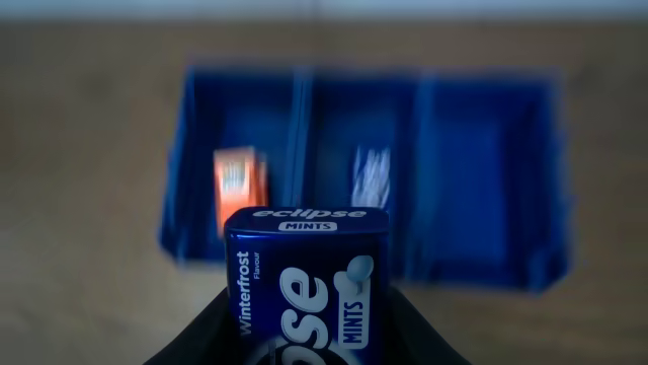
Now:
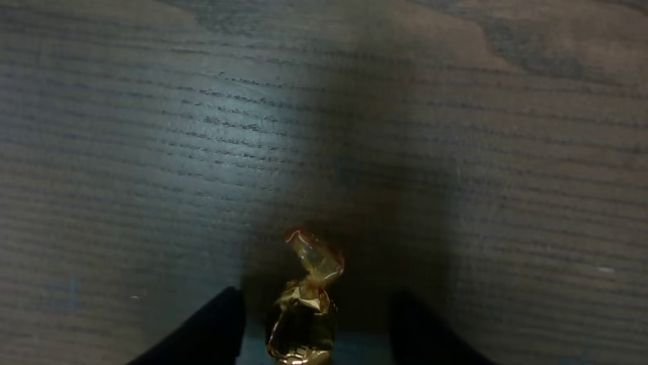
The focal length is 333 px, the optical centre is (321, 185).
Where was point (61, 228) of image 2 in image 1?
out of view
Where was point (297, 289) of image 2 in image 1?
on the gripper
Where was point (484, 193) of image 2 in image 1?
out of view
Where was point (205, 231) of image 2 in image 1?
out of view
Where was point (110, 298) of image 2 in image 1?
out of view
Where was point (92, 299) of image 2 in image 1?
out of view
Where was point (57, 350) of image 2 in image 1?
out of view
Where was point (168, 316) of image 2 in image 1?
out of view
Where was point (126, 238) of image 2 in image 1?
out of view
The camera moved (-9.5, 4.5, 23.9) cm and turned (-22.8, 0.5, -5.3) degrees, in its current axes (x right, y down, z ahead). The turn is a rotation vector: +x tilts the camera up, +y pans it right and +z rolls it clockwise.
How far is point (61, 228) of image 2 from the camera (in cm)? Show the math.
In image 1: out of view, so can't triangulate
Estimated depth: about 10.3 cm
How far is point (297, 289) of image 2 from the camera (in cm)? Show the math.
In image 1: it moves with the camera, so can't triangulate
Estimated depth: about 9.2 cm
